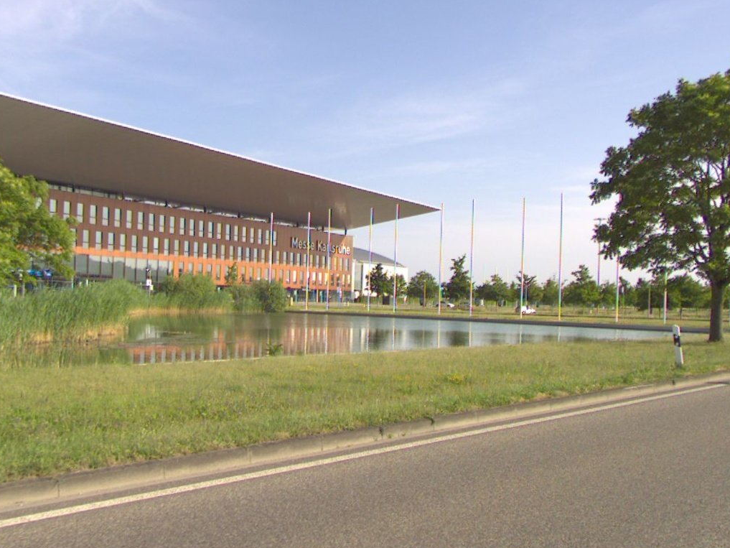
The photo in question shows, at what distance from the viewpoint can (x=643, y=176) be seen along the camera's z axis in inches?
1345

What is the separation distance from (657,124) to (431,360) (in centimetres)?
2287

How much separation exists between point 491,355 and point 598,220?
18.0m

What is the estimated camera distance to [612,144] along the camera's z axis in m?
39.0

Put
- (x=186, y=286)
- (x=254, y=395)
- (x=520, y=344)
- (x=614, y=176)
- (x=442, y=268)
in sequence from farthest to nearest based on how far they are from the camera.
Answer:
(x=442, y=268) > (x=186, y=286) > (x=614, y=176) > (x=520, y=344) > (x=254, y=395)

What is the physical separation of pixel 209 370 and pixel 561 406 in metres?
7.87

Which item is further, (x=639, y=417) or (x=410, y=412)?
(x=639, y=417)

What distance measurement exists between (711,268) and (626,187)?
5.09 m

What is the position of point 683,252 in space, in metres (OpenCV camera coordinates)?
(13.90, -0.87, 34.64)

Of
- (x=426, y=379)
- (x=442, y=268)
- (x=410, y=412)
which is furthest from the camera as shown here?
(x=442, y=268)

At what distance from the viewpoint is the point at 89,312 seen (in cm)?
2683

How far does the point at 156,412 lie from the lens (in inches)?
415

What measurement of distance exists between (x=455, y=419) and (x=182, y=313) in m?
67.5

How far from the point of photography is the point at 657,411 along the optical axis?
11.1 meters

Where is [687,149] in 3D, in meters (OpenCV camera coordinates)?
(15.61, -5.83, 38.69)

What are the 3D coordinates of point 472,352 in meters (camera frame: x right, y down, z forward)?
(3.28, 2.40, 23.24)

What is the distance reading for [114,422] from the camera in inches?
384

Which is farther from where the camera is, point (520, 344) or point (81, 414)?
point (520, 344)

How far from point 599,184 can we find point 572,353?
16712 millimetres

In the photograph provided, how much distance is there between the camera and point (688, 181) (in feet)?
114

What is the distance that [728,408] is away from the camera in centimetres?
1155

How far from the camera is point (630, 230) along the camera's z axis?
36.2 meters

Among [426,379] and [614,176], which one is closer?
[426,379]
